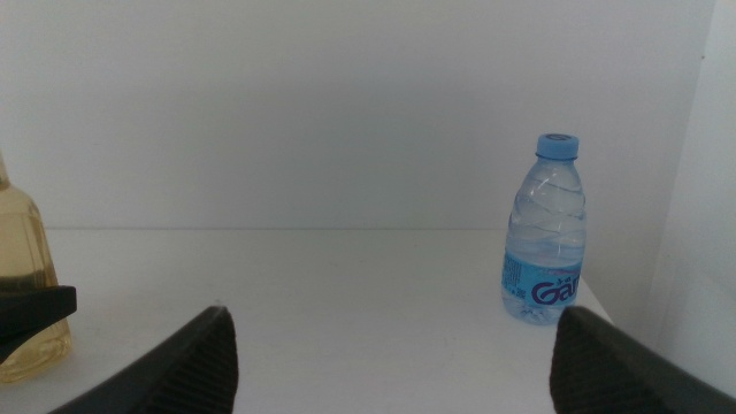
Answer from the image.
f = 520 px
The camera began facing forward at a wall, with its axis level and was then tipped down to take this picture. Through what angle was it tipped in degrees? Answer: 21
